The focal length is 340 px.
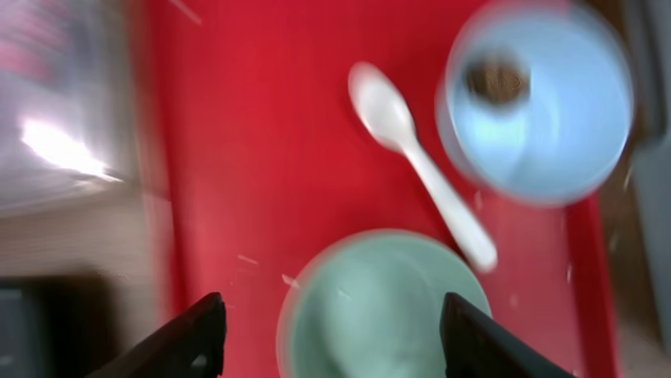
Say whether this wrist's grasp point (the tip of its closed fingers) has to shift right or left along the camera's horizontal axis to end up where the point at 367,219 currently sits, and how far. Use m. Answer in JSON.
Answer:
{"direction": "right", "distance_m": 0.023}

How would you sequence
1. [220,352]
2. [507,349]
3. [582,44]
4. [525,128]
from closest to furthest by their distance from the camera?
[507,349]
[220,352]
[582,44]
[525,128]

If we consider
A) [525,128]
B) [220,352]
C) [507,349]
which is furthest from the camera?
[525,128]

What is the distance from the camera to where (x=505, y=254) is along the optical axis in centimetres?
24.9

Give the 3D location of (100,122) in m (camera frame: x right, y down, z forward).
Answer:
(-0.157, -0.045, 0.225)

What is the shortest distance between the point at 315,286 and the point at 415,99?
0.15 meters

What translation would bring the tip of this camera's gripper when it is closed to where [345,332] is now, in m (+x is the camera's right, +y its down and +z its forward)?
(0.007, 0.064, 0.138)

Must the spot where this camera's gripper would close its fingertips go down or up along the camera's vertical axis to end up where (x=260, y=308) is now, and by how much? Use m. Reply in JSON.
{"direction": "down", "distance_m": 0.046}

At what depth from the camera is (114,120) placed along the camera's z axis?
8.92 inches

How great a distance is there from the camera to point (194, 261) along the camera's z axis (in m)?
0.23

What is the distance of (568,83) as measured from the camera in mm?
237

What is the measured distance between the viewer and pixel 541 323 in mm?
249

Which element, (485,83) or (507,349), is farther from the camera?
(485,83)

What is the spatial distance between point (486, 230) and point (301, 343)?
155 mm

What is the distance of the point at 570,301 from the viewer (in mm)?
252

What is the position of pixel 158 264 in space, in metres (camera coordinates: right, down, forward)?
(-0.119, 0.050, 0.228)

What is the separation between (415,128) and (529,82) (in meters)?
0.10

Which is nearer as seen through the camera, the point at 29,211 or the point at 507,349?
the point at 507,349

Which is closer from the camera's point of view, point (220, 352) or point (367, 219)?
point (220, 352)

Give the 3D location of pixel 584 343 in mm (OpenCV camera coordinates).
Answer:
(185, 115, 251)

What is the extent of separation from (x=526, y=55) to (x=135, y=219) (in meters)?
0.29

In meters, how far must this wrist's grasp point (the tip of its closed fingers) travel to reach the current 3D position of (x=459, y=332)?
0.03

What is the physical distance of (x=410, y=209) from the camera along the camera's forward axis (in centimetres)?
24.4

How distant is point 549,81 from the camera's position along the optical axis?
0.24 meters

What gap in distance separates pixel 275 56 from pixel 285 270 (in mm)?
150

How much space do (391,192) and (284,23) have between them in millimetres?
143

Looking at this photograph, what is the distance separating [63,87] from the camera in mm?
222
